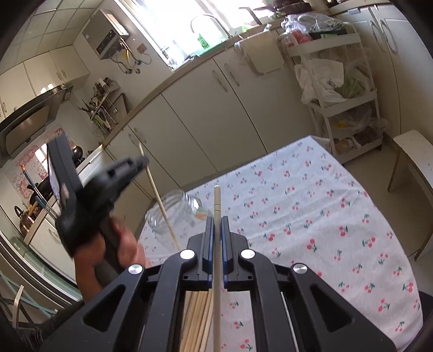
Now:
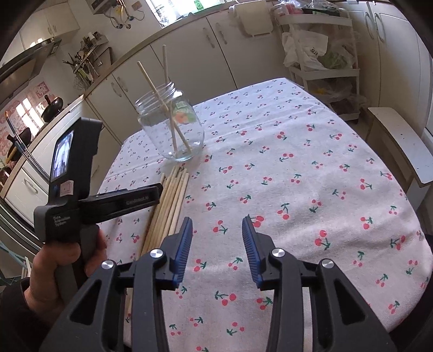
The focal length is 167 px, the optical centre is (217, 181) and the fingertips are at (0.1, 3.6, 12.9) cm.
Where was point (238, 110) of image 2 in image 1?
[263, 196]
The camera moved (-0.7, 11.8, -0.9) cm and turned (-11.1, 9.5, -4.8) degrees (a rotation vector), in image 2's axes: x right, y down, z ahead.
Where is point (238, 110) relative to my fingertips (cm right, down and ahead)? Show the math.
In image 1: (263, 196)
Lens distortion: too large to triangulate
Depth: about 31.5 cm
Right of the camera: about 4.1 cm
Down from the camera: about -14.4 cm
Offset = (right, down, depth) - fingertips = (4.1, -14.4, 31.5) - (0.1, 3.6, 12.9) = (4.0, -18.0, 18.6) cm
Between the fingers? no
